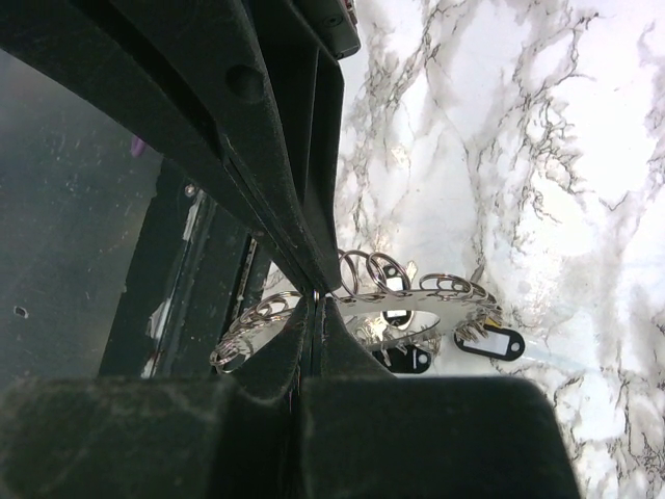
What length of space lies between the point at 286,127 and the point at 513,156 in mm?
244

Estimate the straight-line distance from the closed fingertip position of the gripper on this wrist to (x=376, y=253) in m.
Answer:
0.161

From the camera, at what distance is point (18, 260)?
18.37 inches

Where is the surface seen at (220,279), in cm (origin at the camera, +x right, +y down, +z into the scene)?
(-10.5, 2.5, 37.4)

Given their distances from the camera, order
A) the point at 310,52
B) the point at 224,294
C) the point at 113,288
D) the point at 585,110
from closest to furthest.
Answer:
1. the point at 310,52
2. the point at 585,110
3. the point at 224,294
4. the point at 113,288

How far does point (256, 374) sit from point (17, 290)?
0.509 meters

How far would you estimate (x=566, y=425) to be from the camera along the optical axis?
26.3 cm

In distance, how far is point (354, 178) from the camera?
351mm

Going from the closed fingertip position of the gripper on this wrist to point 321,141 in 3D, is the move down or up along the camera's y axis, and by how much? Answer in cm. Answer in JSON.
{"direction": "up", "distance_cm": 5.9}

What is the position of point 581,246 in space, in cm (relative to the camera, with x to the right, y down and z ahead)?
(17.2, -0.3, 28.3)

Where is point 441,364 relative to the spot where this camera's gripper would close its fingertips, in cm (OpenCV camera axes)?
(8.3, 6.2, 14.7)

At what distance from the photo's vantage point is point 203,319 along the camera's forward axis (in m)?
0.371

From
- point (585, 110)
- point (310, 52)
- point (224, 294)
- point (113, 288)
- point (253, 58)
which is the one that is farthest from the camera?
point (113, 288)

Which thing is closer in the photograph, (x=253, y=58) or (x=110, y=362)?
(x=253, y=58)

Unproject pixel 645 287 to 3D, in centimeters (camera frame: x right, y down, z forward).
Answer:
(20.4, 2.3, 26.5)

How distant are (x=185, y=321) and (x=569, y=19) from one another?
0.413 meters

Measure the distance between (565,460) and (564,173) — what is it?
31.4 cm

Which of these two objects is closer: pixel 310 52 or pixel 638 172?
pixel 310 52

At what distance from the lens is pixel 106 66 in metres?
0.081

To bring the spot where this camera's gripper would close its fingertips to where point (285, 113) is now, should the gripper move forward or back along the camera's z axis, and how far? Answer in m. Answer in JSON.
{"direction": "back", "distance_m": 0.026}

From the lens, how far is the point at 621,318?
266 millimetres

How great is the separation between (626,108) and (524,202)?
0.320 feet

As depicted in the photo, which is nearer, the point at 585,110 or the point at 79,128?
the point at 585,110

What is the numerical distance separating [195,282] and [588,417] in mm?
327

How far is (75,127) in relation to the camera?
1.588 ft

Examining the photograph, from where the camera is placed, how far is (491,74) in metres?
0.331

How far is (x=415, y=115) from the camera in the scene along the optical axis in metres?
0.345
